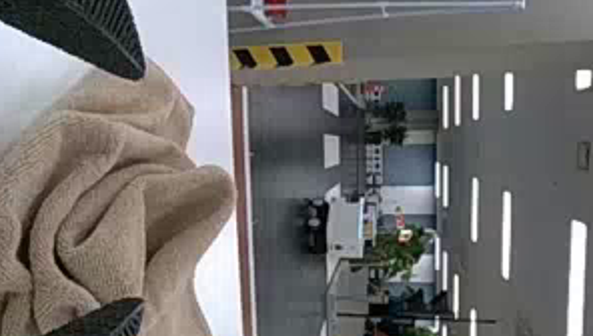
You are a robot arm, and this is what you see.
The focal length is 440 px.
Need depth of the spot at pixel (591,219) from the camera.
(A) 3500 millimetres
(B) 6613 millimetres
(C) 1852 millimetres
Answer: (A) 3500 millimetres
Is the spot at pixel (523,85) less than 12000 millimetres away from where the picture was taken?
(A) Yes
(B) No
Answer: (A) Yes
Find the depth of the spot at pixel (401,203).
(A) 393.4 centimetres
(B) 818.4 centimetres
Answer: (B) 818.4 centimetres
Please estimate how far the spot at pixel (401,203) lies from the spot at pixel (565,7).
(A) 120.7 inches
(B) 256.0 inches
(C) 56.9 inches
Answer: (B) 256.0 inches
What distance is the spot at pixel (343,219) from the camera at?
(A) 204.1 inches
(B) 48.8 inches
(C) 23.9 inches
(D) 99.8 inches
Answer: (A) 204.1 inches
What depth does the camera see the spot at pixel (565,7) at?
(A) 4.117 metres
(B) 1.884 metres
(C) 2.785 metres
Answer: (B) 1.884 metres
